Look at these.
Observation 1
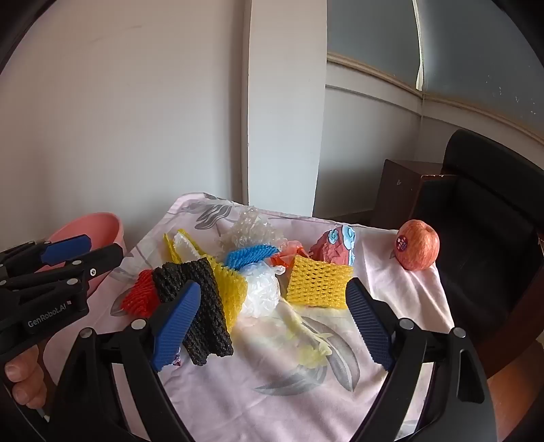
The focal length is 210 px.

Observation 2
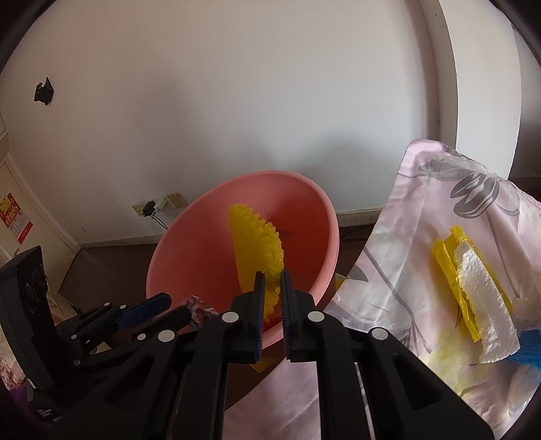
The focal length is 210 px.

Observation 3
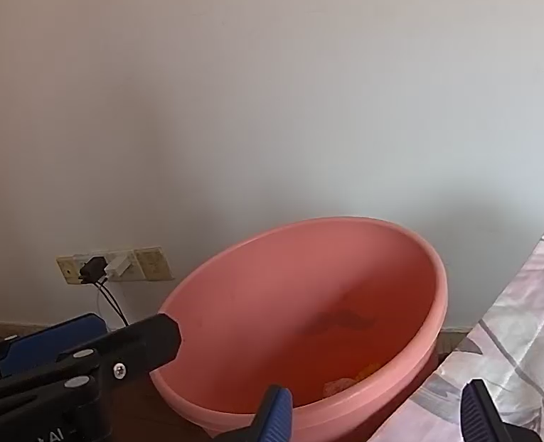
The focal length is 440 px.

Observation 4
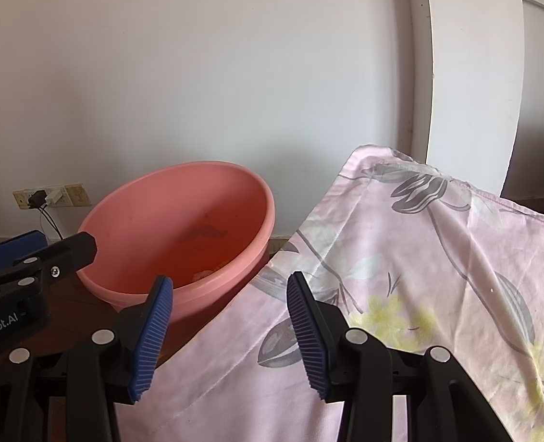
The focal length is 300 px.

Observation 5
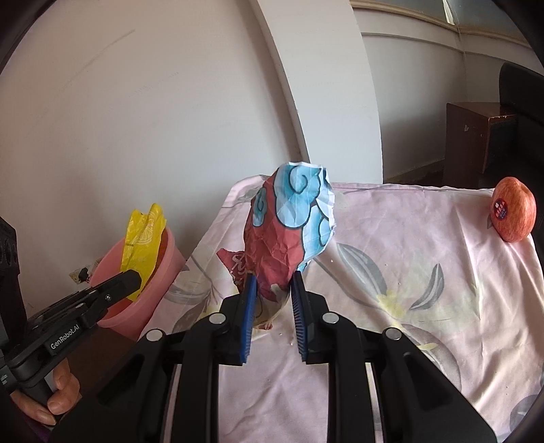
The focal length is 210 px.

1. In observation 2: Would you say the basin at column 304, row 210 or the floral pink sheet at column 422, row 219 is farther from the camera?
the basin
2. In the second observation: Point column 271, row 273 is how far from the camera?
about 120 mm
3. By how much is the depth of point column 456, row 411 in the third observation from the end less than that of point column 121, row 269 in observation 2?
1081 mm
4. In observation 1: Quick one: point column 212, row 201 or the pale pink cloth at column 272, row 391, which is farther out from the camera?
point column 212, row 201
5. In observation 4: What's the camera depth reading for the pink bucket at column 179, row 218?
about 417 mm
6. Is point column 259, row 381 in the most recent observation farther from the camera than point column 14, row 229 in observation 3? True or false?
false
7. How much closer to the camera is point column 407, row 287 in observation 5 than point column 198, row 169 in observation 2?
557 mm
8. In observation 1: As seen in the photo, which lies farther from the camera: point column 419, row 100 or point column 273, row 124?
point column 419, row 100
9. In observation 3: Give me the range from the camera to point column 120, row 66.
about 806 mm
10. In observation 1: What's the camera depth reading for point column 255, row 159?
about 657 mm
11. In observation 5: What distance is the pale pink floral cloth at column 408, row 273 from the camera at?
about 183 mm
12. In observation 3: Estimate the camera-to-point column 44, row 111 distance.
about 941 mm
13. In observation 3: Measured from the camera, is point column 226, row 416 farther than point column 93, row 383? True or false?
true
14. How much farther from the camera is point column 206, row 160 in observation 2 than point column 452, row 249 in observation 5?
515 mm
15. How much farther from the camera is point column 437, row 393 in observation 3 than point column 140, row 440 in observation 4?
81 mm
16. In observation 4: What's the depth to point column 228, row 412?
about 164 mm
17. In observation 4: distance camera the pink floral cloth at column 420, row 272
about 245 mm
